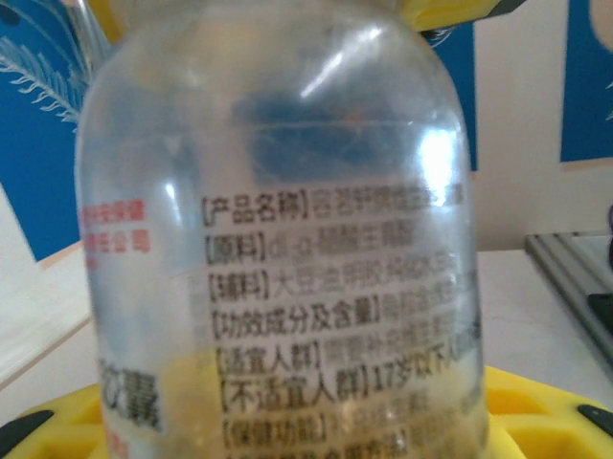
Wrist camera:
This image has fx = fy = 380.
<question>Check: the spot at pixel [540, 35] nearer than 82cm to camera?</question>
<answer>yep</answer>
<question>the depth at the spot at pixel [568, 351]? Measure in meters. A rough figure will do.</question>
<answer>Close to 0.39m.</answer>
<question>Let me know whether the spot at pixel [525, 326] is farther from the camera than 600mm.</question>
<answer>nope</answer>
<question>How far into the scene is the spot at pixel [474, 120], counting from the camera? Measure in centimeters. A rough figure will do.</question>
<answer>61cm from the camera.</answer>
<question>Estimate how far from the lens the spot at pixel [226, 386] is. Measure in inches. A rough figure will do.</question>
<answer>The depth is 2in.</answer>
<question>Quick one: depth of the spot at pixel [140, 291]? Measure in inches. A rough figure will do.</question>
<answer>Depth: 2in.</answer>
